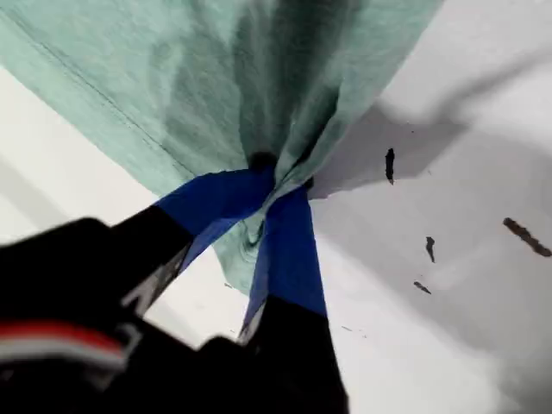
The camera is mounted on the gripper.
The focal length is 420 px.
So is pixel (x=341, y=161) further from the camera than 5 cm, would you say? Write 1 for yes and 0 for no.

1

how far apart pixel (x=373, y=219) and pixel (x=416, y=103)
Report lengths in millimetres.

42

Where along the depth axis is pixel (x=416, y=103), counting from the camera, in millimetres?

108

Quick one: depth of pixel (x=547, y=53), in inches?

3.6

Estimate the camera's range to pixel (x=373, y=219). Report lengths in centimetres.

13.7

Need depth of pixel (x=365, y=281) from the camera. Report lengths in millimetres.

158

